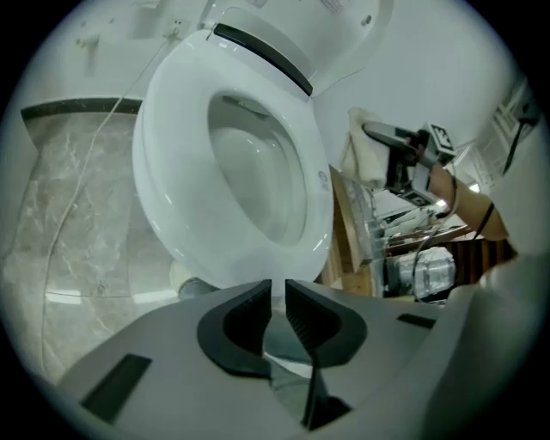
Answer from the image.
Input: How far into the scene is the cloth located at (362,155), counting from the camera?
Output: 17.4 cm
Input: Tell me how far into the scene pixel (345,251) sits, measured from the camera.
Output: 93.8 cm
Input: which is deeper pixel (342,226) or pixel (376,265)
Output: Pixel (376,265)
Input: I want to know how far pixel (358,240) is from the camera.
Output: 107.2 cm
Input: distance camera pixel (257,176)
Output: 37.7 cm
